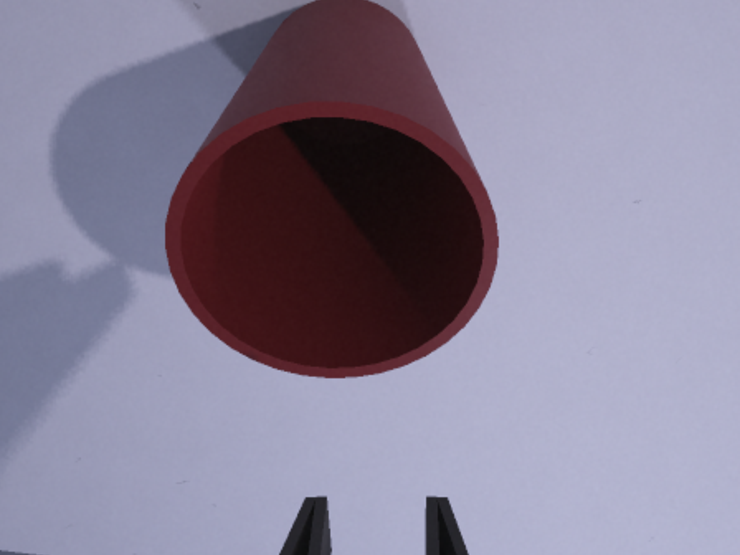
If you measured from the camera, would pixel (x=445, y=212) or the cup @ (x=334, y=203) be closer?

pixel (x=445, y=212)

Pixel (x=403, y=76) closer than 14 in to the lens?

Yes

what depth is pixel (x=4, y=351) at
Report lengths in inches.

11.8

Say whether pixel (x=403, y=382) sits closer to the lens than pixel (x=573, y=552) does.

Yes

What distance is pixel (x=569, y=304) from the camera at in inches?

11.4

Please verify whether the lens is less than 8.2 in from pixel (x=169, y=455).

No

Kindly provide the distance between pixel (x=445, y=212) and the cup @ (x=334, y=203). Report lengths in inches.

1.7

